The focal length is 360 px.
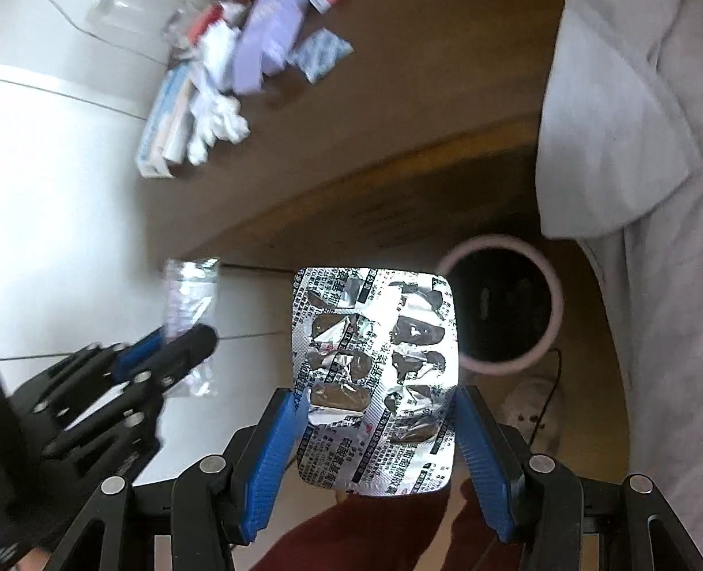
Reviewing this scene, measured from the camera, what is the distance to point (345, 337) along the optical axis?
4.28 inches

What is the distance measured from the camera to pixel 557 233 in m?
0.25

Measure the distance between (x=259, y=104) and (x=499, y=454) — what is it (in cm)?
32.3

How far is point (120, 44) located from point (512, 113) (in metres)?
0.59

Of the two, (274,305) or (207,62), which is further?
(274,305)

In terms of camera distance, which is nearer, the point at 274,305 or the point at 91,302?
the point at 91,302

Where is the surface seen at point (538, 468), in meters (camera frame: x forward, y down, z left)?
(0.063, 0.039, -0.040)

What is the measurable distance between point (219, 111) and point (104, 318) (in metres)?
0.40

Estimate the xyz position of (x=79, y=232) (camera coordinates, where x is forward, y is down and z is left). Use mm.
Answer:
(472, -93, 457)

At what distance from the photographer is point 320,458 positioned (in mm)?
108

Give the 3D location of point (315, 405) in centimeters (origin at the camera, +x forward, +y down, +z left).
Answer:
(10.7, 3.7, 1.1)

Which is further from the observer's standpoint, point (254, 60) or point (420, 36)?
point (254, 60)

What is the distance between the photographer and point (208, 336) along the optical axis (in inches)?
7.47

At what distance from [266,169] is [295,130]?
0.04 meters

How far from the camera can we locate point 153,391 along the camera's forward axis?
16.3 cm

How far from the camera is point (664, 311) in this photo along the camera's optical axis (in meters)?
0.17

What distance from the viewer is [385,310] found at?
10.9 centimetres

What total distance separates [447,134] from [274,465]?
0.678 ft

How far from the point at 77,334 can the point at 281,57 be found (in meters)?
0.48

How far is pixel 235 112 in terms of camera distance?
0.30 metres

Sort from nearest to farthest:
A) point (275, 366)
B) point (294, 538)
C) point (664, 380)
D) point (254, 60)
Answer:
point (664, 380), point (254, 60), point (294, 538), point (275, 366)

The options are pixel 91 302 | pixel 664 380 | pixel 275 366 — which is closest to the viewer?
pixel 664 380

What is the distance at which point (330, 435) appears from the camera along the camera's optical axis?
10.7 cm
